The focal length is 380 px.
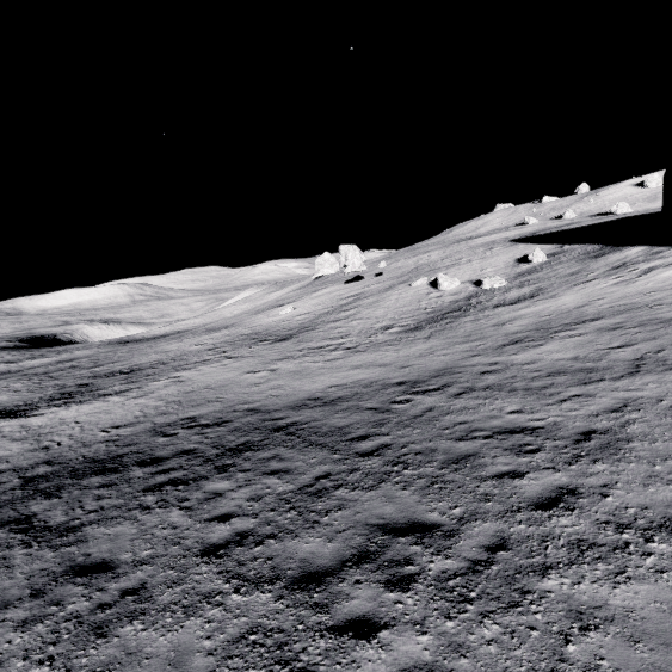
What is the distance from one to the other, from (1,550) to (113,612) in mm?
4690

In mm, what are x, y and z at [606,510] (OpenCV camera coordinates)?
(4112, 2656, 5923)

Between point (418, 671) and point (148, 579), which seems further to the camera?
point (148, 579)

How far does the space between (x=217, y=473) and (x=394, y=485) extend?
16.5 ft

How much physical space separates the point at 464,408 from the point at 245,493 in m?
6.36

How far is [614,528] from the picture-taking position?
5547mm

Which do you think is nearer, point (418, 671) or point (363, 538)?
point (418, 671)

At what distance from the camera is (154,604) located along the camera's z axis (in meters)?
5.78

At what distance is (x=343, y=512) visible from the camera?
727 centimetres

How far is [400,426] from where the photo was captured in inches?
421

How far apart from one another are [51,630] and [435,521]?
20.2 ft

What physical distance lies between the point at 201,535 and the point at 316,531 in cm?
240

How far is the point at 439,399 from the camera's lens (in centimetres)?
1208

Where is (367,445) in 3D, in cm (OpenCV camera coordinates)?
(79, 286, 993)

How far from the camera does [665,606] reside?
4300 mm

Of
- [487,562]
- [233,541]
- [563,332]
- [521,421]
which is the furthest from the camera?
[563,332]

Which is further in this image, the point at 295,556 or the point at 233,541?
the point at 233,541

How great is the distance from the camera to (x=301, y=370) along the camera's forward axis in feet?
68.1

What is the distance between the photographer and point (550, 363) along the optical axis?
501 inches

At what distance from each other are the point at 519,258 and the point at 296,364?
22374 millimetres

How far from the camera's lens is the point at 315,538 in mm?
6651

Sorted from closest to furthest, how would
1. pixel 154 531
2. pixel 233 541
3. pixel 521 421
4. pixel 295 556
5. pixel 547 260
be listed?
pixel 295 556 → pixel 233 541 → pixel 154 531 → pixel 521 421 → pixel 547 260

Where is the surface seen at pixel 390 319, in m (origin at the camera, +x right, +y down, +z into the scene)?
(4.06, -1.22, 28.63)
